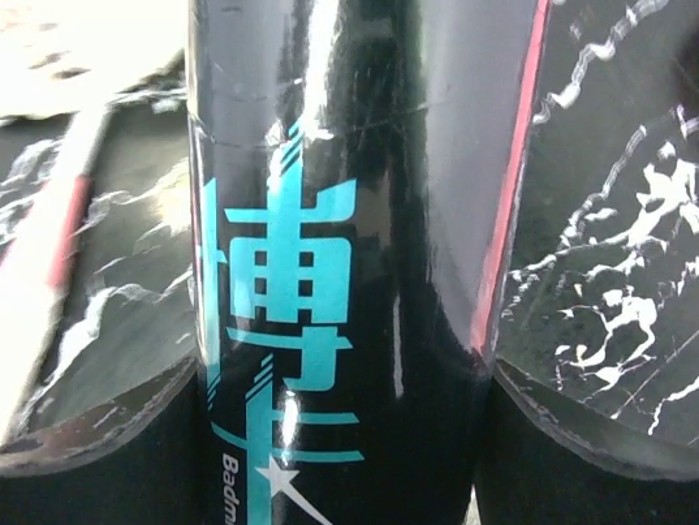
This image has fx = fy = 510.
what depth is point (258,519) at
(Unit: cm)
8.9

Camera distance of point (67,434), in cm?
7.8

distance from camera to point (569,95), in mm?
208

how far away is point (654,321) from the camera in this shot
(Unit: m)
0.216

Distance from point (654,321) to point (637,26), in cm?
12.0

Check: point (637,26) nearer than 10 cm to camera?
no

